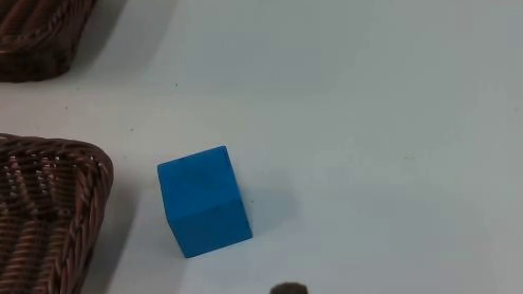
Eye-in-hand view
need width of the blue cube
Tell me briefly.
About 4.8 cm.
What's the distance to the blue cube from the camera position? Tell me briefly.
The depth is 41.6 cm.
